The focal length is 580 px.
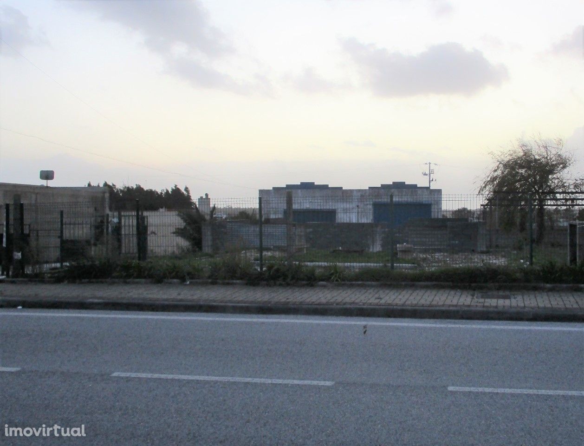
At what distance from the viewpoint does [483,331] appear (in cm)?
886

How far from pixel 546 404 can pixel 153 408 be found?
12.2 feet

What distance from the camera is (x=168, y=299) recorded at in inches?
462

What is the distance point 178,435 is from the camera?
4.82m

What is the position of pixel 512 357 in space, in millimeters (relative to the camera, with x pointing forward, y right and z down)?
(7219, 2750, 1672)

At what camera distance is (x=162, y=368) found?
6.83 m

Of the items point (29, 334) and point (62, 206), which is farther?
point (62, 206)

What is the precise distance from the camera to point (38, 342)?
27.1ft

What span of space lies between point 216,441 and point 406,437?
1551 mm

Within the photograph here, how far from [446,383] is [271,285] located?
24.6ft

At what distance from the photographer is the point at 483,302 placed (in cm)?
1073

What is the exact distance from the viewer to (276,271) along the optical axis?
13.5 metres

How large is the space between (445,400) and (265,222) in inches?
354

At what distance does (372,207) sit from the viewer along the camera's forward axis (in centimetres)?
1375

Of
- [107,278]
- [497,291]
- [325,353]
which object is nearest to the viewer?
[325,353]

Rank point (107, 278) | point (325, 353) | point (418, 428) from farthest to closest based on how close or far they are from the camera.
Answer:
1. point (107, 278)
2. point (325, 353)
3. point (418, 428)

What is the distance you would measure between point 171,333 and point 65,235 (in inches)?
317

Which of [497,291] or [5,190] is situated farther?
[5,190]

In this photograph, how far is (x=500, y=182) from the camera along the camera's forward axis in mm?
28156

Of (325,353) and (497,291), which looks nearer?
(325,353)

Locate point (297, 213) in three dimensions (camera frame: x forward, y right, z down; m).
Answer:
(15.09, 0.15, -0.24)

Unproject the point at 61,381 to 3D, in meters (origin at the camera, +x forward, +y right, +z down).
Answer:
(6.31, -2.51, 1.73)

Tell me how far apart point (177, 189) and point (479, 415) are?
62.6 metres
